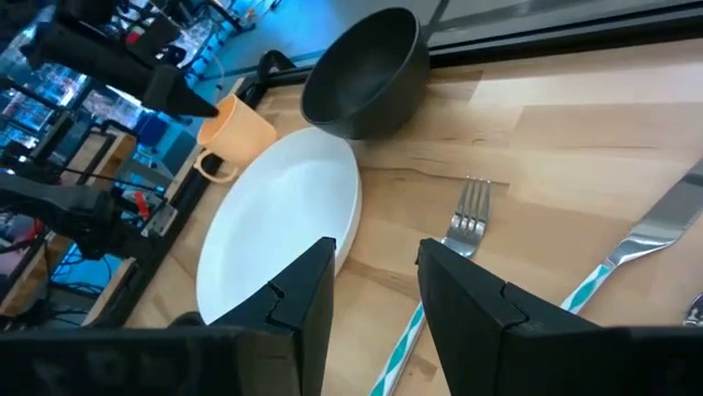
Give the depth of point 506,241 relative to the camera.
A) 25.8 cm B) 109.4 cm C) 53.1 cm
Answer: A)
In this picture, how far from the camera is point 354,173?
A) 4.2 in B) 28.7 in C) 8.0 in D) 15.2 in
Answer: D)
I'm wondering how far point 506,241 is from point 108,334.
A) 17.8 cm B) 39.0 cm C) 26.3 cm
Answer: C)
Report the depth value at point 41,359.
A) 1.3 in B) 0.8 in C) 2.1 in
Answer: A)
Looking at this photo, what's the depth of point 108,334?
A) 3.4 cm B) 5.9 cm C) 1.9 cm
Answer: A)
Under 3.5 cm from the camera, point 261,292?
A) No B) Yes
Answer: A)
